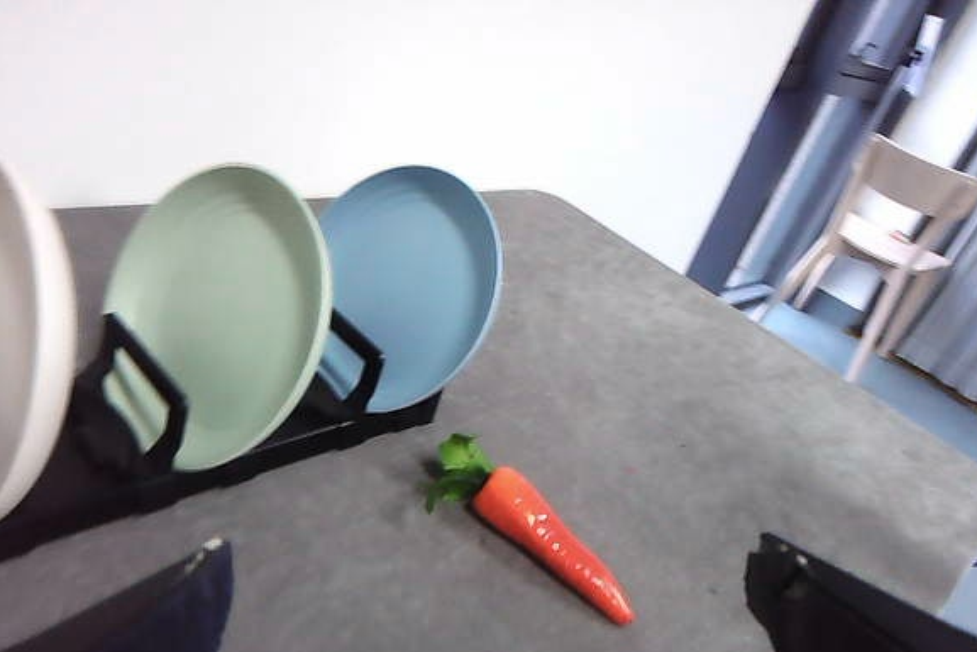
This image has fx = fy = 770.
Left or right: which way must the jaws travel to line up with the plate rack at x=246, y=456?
Left!
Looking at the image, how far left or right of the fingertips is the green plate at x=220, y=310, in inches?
Just about 7 inches to the left.
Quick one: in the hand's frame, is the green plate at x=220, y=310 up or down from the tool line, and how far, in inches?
Move the gripper 2 inches down.
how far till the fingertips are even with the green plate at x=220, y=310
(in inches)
That'd be 16 inches.
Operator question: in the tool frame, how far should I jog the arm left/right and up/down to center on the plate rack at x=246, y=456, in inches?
It's 7 inches to the left and 6 inches down.
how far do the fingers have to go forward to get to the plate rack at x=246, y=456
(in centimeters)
Estimated 36 centimeters.
